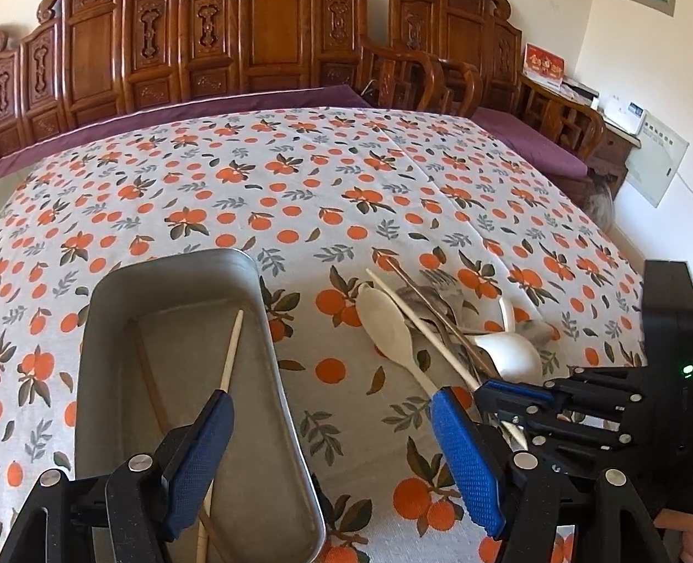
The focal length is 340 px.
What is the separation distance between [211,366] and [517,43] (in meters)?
1.842

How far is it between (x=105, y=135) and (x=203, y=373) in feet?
3.373

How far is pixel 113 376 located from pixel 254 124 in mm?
500

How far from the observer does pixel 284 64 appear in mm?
1066

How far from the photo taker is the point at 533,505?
5.7 centimetres

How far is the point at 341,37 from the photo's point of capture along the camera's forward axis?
106.4 centimetres

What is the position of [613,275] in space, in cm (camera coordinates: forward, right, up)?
(37.7, 38.3, 1.8)

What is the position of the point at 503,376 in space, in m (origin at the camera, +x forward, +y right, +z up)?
(0.231, 0.120, -0.070)

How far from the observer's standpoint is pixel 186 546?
0.134 m

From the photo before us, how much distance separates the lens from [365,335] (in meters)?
0.260

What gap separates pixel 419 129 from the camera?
0.614 m

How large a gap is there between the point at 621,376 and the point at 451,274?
18.8 cm

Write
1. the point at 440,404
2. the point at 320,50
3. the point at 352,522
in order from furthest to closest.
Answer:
the point at 320,50 > the point at 352,522 > the point at 440,404

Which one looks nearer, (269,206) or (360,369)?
(360,369)

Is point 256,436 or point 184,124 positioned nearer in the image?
point 256,436

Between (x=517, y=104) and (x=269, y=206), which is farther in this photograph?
(x=517, y=104)

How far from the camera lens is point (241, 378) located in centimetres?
21.9

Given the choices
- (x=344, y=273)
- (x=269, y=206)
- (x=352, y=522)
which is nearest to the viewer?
(x=352, y=522)

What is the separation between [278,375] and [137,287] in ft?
0.450

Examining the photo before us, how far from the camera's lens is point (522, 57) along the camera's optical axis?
1.257 metres

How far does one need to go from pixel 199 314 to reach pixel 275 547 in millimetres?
179

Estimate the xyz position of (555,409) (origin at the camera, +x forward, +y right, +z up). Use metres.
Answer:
(0.169, 0.130, -0.076)

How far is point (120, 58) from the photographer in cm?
83.6
